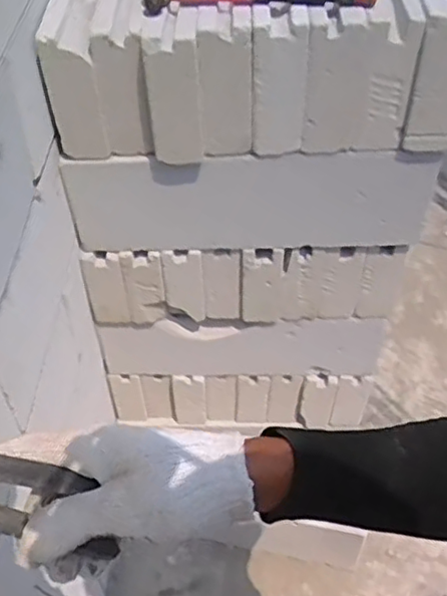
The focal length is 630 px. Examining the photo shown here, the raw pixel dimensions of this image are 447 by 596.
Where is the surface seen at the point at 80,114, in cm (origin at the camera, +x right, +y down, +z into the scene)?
(-20.8, -26.6, 91.9)

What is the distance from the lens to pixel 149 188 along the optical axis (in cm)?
102.3

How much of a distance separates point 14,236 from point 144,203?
0.295m

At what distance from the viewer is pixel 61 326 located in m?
1.016

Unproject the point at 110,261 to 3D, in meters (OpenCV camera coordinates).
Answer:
(-0.204, -0.066, 1.136)

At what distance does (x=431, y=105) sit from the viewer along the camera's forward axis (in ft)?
2.958

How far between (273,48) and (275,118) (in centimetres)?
10.8

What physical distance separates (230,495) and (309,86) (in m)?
0.653

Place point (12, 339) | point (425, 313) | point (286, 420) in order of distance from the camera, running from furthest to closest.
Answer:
point (425, 313), point (286, 420), point (12, 339)

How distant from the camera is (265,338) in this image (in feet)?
4.328

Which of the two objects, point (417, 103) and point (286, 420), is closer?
point (417, 103)

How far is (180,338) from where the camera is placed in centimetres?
132.4

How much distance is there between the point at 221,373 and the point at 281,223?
0.456 metres

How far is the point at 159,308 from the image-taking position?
123.3 cm

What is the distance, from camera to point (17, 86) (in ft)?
2.583

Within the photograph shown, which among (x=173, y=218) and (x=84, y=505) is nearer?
(x=84, y=505)

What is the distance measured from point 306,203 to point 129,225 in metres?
0.298

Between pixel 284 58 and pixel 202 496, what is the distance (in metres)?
0.644

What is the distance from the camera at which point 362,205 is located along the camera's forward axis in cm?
103.8

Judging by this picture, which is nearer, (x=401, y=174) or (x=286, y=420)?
(x=401, y=174)

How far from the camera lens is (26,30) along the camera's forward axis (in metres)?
0.809

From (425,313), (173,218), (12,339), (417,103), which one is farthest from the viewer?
(425,313)

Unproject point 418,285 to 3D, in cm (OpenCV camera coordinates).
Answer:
(62.4, -4.0, 207.7)
